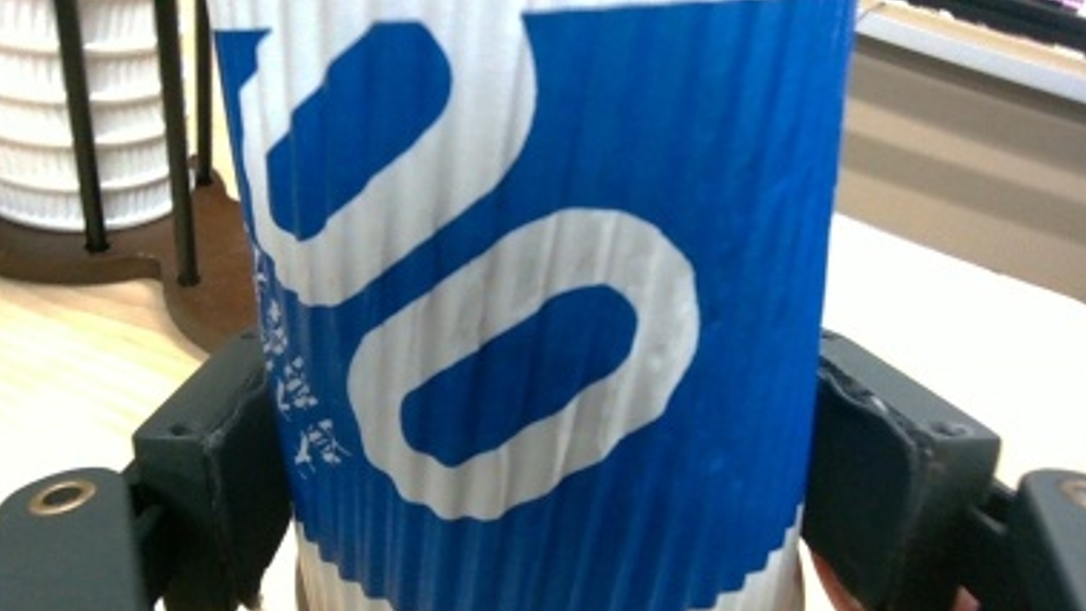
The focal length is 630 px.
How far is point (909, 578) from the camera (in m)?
0.068
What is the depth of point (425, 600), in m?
0.061
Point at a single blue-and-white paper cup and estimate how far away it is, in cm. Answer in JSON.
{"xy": [534, 308], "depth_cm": 4.9}
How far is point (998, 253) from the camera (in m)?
1.395
